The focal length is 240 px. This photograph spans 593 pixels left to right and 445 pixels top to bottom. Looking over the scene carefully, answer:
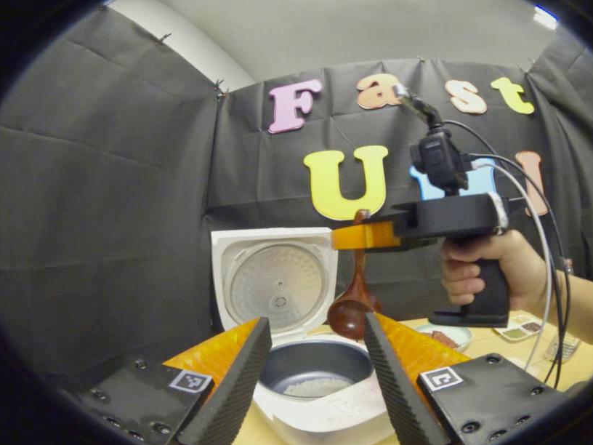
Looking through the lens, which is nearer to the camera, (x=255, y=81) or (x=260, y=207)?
(x=260, y=207)

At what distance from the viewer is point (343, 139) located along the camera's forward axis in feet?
3.084

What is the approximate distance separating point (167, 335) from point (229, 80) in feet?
8.187

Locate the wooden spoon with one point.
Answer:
[356, 294]

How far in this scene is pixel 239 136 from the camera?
1105 mm

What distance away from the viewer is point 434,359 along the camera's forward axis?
0.076 m

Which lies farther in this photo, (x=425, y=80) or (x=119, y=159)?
(x=425, y=80)

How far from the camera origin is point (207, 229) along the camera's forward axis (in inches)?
41.27

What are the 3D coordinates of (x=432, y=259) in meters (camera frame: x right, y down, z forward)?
(0.513, 0.163, 0.766)

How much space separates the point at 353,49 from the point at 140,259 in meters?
2.682

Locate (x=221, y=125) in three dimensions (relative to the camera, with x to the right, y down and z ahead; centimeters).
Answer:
(-42.5, -60.2, 113.3)

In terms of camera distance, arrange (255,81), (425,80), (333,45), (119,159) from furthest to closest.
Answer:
1. (255,81)
2. (333,45)
3. (425,80)
4. (119,159)

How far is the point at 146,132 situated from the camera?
0.727m

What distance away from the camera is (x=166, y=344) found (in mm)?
702

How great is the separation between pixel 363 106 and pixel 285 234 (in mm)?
884

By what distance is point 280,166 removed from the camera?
101.5 centimetres

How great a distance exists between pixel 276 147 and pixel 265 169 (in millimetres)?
127

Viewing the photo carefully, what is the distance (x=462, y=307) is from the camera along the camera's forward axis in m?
0.160

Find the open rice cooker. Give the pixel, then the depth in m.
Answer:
(312, 389), 0.385 m
